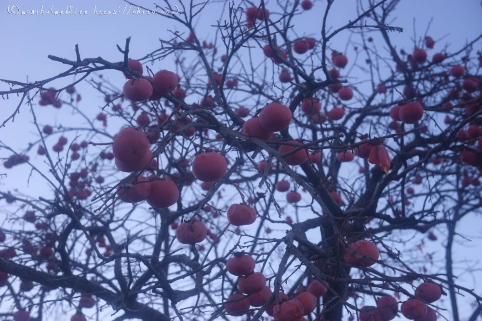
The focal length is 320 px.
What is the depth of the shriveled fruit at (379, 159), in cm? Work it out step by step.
Edge pixels: (373, 146), (387, 175)
Physical span ≈ 19.1 cm
Span in pixels = √((387 - 373)² + (175 - 146)²) = 32 px
Distance from the camera = focal length × physical span / span in pixels = 320 × 19.1 / 32 = 191.0 cm
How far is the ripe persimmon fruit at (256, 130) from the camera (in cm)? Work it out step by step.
Edge pixels: (247, 119), (269, 140)
Physical span ≈ 17.5 cm
Span in pixels = √((269 - 247)² + (140 - 119)²) = 30 px
Distance from the camera = focal length × physical span / span in pixels = 320 × 17.5 / 30 = 186.7 cm
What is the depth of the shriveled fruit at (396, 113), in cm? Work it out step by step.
Edge pixels: (396, 105), (396, 121)
Physical span ≈ 15.1 cm
Span in pixels = 121 - 105 = 16 px
Distance from the camera = focal length × physical span / span in pixels = 320 × 15.1 / 16 = 302.0 cm
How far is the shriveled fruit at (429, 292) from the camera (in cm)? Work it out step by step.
Edge pixels: (414, 292), (441, 292)
Physical span ≈ 17.9 cm
Span in pixels = 441 - 414 = 27 px
Distance from the camera = focal length × physical span / span in pixels = 320 × 17.9 / 27 = 212.1 cm
